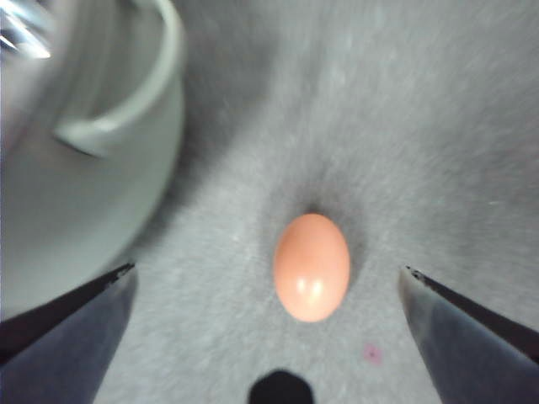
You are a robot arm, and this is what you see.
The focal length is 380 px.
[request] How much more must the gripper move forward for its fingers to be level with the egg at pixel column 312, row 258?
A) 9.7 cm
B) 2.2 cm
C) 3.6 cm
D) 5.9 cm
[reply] D) 5.9 cm
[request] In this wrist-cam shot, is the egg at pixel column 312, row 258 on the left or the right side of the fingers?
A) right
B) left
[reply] A) right
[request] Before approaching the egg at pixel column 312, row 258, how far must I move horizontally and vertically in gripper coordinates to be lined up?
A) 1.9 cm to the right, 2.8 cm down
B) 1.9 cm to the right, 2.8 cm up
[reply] A) 1.9 cm to the right, 2.8 cm down
